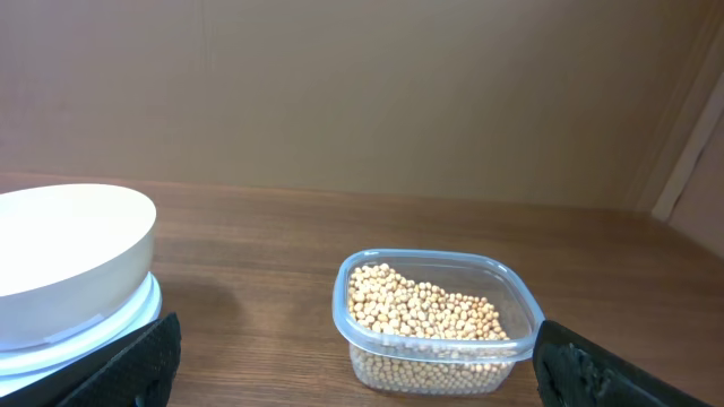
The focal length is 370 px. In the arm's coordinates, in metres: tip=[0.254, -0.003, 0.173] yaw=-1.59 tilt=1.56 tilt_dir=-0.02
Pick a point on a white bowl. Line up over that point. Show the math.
White bowl: pixel (76, 227)
Going straight down, the gripper lands: below the image
Offset right in the image ≈ -0.260 m
Offset up in the image ≈ 0.230 m
Image right, in the arm's axes = (cos(yaw), sin(yaw)) = (cos(-1.59), sin(-1.59)) = (-0.019, -1.000)
Image up, in the arm's axes = (-sin(yaw), cos(yaw)) = (1.000, -0.019)
Move = offset right * image right + offset up * image up = -0.260 * (-0.019, -1.000) + 0.230 * (1.000, -0.019) = (0.235, 0.256) m
Target = tip + move = (0.254, -0.003) + (0.235, 0.256) = (0.489, 0.253) m
Length of the move = sqrt(0.235^2 + 0.256^2) = 0.348 m
Lined up to begin with (within 0.02 m)? 0.348 >= 0.02, so no
